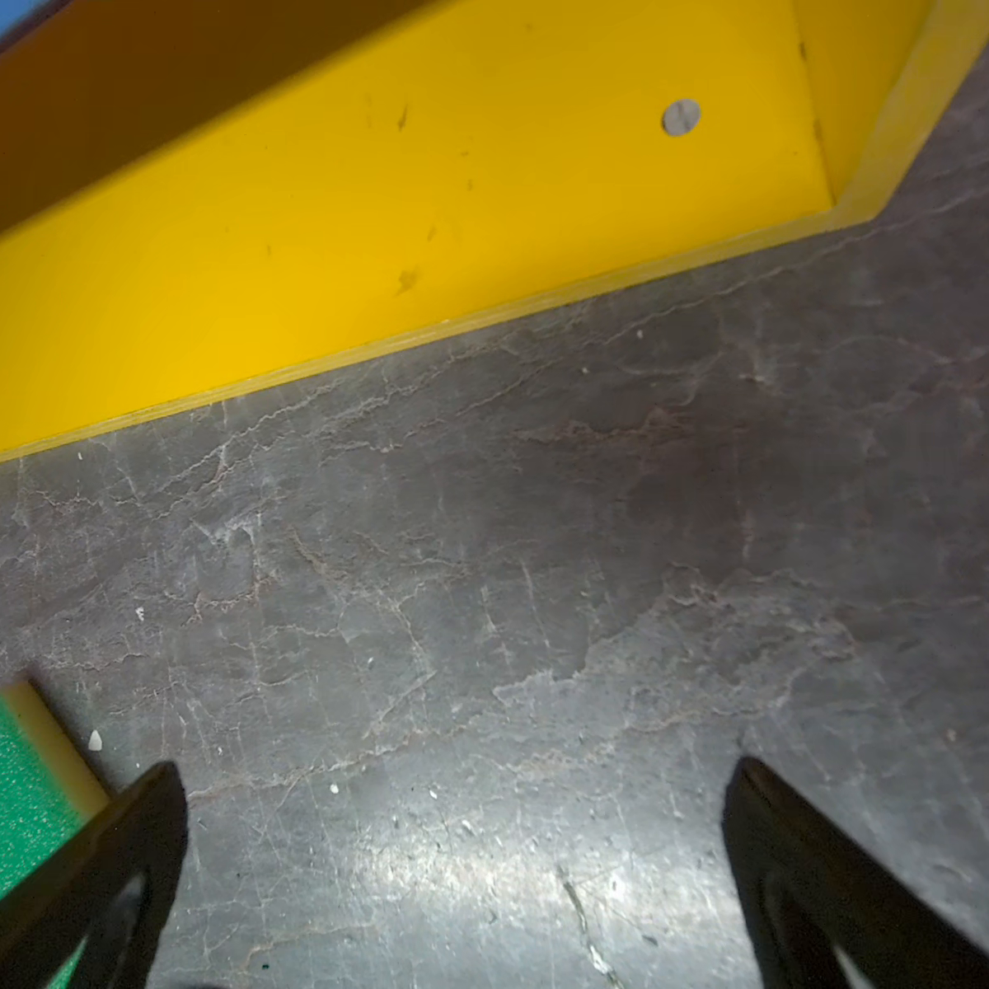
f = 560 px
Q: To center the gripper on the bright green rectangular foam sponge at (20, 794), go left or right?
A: left
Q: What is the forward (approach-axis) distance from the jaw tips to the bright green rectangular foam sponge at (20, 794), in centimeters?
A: 8.9 cm
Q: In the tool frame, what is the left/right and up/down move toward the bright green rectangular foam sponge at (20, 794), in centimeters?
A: 17.9 cm left, 12.3 cm down
